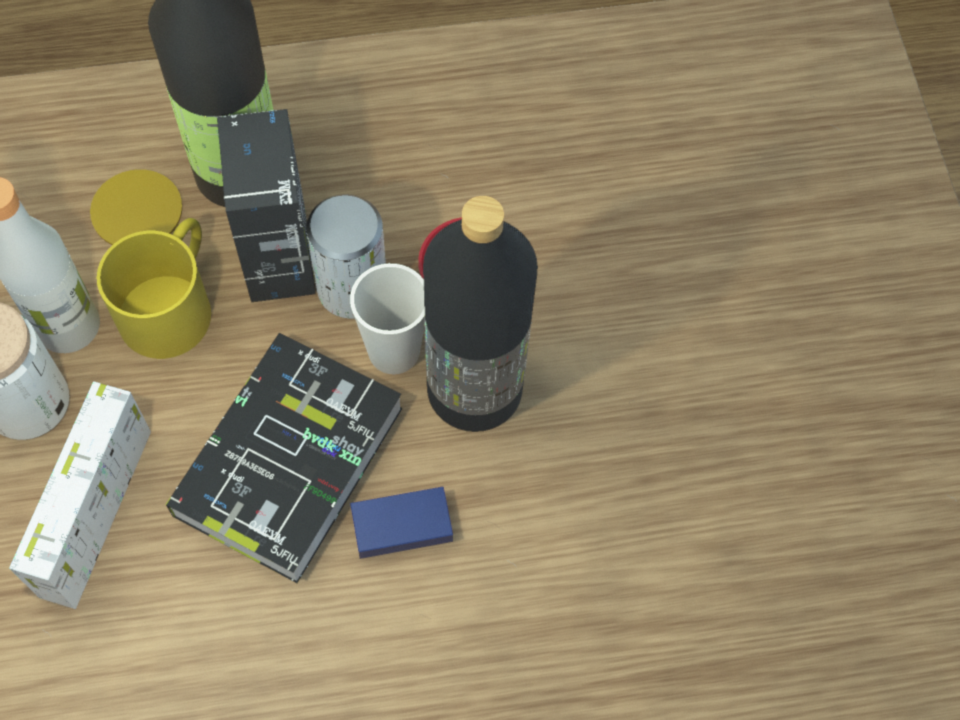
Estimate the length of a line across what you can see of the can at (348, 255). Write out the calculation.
Real size ≈ 6.4 cm
Opposite edges: (312, 262), (384, 250)
Size in pixels = sqrt((384 - 312)^2 + (262 - 250)^2) = 73 px
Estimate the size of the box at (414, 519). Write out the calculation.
Real size ≈ 8.1 cm
Opposite edges: (355, 530), (448, 514)
Size in pixels = sqrt((448 - 355)^2 + (530 - 514)^2) = 94 px
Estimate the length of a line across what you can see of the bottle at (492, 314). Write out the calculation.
Real size ≈ 8.4 cm
Opposite edges: (424, 314), (531, 314)
Size in pixels = 531 - 424 = 107 px
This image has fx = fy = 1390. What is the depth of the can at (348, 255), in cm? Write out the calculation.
Distance from the camera = focal length * real size / size in pixels = 1390 * 6.4 / 73 = 121.9 cm
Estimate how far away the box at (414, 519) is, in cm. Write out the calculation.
Distance from the camera = focal length * real size / size in pixels = 1390 * 8.1 / 94 = 119.8 cm
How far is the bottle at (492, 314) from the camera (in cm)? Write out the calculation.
Distance from the camera = focal length * real size / size in pixels = 1390 * 8.4 / 107 = 109.1 cm
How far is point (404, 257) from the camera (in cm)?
133.3
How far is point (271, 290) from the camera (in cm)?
129.3
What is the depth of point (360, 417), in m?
1.23
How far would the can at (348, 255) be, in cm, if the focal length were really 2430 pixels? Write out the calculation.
Distance from the camera = focal length * real size / size in pixels = 2430 * 6.4 / 73 = 213.0 cm
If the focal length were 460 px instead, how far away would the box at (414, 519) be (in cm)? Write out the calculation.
Distance from the camera = focal length * real size / size in pixels = 460 * 8.1 / 94 = 39.6 cm
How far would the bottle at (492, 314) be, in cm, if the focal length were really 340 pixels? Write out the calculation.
Distance from the camera = focal length * real size / size in pixels = 340 * 8.4 / 107 = 26.7 cm
